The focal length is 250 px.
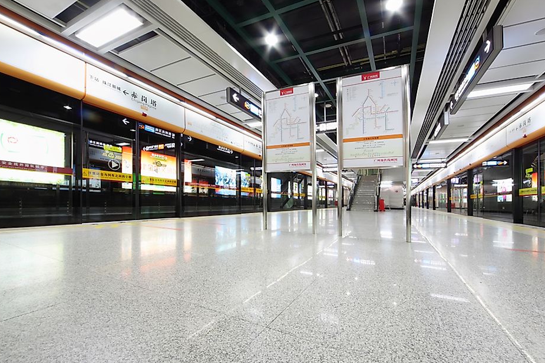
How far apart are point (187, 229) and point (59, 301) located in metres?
3.12

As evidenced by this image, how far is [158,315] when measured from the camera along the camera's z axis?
3.55 ft

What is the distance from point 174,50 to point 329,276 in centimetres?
521

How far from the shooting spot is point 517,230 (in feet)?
16.3

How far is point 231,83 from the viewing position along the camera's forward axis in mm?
6363

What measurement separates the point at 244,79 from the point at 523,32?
17.0ft

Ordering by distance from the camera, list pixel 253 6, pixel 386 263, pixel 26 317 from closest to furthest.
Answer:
pixel 26 317 < pixel 386 263 < pixel 253 6

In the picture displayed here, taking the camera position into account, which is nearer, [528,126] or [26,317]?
[26,317]

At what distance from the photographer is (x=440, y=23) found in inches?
162

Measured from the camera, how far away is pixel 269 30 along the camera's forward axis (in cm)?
502

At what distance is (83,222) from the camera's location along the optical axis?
525 cm

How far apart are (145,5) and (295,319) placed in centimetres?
464

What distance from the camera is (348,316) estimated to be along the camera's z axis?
1.06 metres

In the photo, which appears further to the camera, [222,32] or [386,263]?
[222,32]

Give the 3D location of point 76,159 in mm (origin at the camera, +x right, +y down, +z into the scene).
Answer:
(-3900, -445, 5178)

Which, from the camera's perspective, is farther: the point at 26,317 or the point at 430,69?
the point at 430,69

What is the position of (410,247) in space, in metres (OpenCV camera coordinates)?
(1.48, 0.71, 2.69)

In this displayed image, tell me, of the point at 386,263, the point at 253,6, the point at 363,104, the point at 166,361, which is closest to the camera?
the point at 166,361

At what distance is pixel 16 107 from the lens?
4.47 metres

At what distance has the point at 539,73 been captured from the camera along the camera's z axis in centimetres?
523

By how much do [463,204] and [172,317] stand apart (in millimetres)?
17779

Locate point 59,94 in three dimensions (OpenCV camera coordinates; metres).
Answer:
(-4.06, -1.67, 4.97)

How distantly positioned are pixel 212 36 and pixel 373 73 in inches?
115
